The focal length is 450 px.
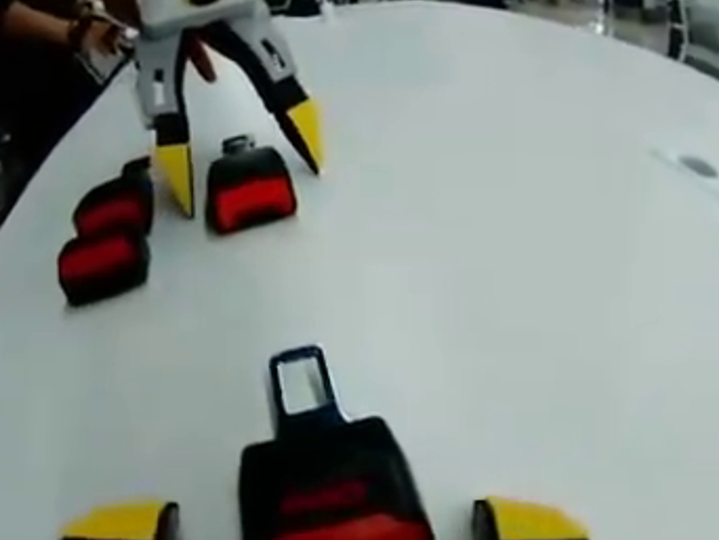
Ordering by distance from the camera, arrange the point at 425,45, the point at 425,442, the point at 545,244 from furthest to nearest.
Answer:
the point at 425,45, the point at 545,244, the point at 425,442

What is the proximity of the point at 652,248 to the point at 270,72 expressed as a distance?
26.3 cm

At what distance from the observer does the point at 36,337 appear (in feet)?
0.645

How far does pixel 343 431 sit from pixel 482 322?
0.089m

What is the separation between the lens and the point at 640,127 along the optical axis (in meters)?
0.376

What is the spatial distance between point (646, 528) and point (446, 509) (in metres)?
0.073

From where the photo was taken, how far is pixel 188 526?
120 millimetres

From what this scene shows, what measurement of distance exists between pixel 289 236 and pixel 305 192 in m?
0.052

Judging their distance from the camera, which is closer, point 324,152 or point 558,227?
point 558,227

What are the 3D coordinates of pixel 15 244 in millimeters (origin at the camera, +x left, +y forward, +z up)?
(282, 287, 28)

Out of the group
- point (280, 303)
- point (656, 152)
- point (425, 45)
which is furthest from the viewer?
point (425, 45)

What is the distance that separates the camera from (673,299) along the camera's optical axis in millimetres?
187

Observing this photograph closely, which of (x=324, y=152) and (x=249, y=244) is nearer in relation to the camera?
(x=249, y=244)

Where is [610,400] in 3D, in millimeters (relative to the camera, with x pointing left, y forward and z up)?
(-100, 148, -48)

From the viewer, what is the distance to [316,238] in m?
0.243

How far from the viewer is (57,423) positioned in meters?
0.152

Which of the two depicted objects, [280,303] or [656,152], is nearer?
[280,303]

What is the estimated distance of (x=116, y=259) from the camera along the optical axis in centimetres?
20.8

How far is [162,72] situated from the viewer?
0.252 m

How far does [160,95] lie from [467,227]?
20.7 centimetres

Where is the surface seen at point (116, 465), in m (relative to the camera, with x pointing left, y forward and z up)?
(0.091, 0.138, -0.074)

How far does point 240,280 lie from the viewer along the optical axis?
220 millimetres

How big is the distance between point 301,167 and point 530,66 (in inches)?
17.19
